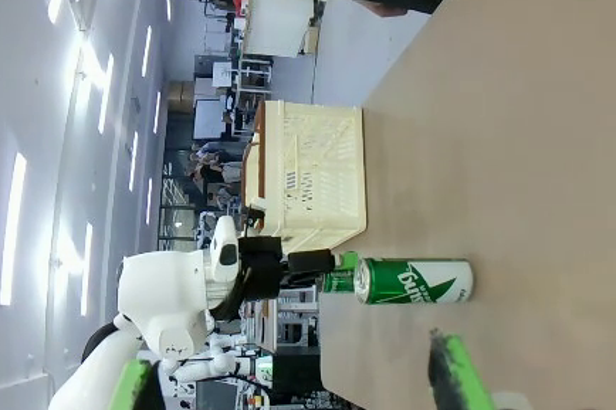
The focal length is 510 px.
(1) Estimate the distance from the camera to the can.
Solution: 21.9 inches.
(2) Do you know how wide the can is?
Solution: 1.9 inches.
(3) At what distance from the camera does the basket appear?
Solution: 37.5 inches.
